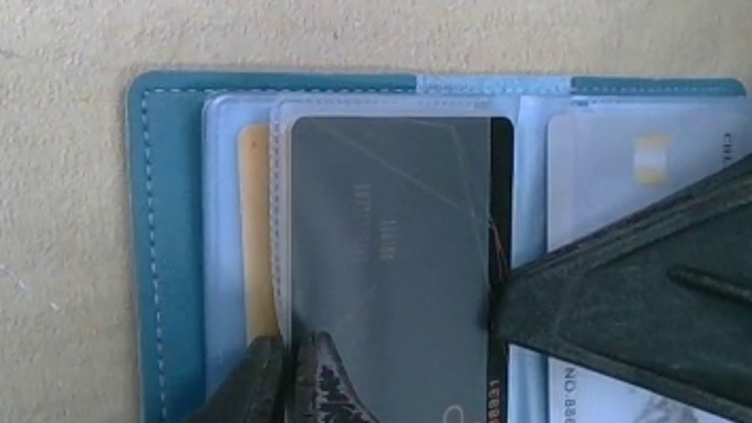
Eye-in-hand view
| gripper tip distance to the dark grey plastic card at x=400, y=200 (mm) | 37 |
